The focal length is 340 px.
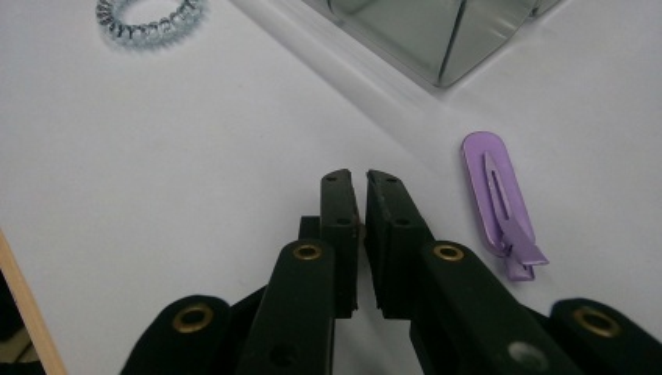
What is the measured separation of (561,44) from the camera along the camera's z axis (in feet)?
0.473

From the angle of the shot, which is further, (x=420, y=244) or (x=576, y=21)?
(x=576, y=21)

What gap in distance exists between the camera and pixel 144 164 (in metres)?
0.129

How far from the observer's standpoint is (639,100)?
129mm

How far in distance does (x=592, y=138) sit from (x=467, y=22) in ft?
0.214

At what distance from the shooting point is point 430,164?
4.78 inches

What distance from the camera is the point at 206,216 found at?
0.386 feet

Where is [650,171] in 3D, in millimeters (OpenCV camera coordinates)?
(109, -6, 115)

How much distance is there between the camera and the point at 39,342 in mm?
103

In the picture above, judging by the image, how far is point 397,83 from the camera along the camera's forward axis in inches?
5.49

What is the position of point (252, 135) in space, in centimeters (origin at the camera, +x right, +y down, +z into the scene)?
(-3.0, -2.0, 13.2)

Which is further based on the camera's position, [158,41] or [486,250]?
[158,41]

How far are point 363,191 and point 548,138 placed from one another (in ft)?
0.238

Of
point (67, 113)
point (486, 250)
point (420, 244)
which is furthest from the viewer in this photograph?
point (67, 113)

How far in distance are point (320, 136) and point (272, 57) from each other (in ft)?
0.162

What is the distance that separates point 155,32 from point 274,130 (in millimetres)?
80

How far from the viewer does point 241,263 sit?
0.359 feet

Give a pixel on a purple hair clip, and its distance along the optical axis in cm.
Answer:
(500, 200), 10.7 cm
